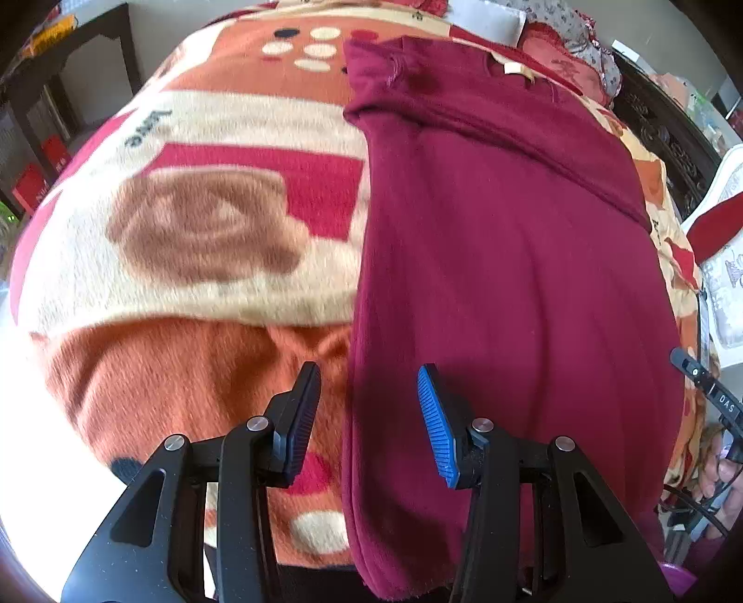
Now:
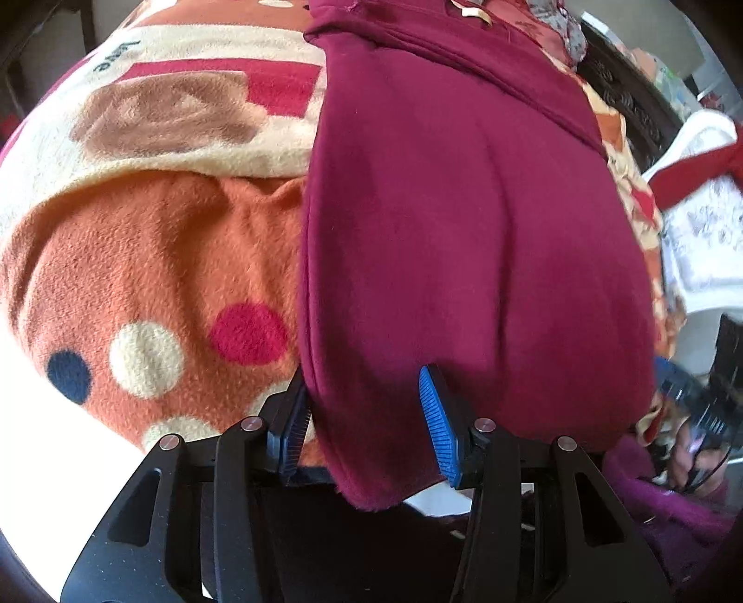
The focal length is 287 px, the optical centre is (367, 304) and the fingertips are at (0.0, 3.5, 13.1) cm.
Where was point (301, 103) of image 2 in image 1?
[344, 220]
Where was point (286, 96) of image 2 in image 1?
[328, 210]
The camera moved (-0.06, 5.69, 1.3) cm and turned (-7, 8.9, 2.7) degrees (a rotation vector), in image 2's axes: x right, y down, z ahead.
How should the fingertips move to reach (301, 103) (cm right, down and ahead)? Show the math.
In image 1: (344, 220)
Lens distortion: too large to triangulate
Estimated depth ~ 14.5 cm
Right of the camera ~ -4.1 cm
Down from the camera ~ -12.7 cm
Offset = (right, down, depth) - fingertips = (-4.1, -12.7, 14.5) - (0.0, 3.5, 13.1) = (-4.1, -16.2, 1.4) cm
If I closed now, would that point be between the fingertips? no
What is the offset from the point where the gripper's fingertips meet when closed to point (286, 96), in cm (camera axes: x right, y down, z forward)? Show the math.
In image 1: (328, 210)
Lens distortion: too large to triangulate
Estimated depth ~ 14.3 cm
Right of the camera ~ -5.2 cm
Down from the camera ~ -13.3 cm
Offset = (right, down, depth) - fingertips = (-5.2, -13.3, 14.3) - (0.0, 3.5, 13.1) = (-5.2, -16.8, 1.2) cm
If I closed now, would that point be between the fingertips? no
